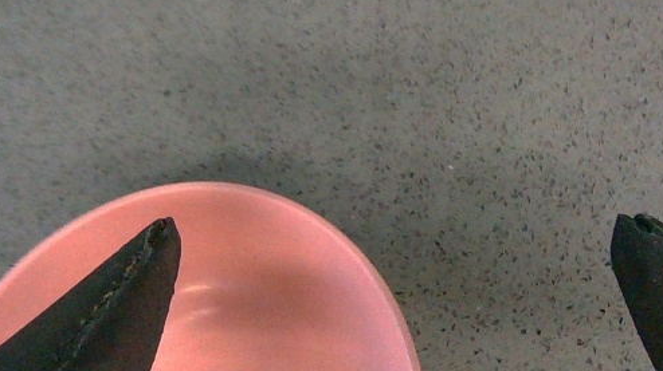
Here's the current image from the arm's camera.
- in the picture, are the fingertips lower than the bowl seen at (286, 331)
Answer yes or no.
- no
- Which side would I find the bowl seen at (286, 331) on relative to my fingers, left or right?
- left
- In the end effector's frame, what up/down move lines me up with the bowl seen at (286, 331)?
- 105 mm down
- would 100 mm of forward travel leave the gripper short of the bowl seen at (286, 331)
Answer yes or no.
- no
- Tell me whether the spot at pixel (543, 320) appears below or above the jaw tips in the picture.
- below
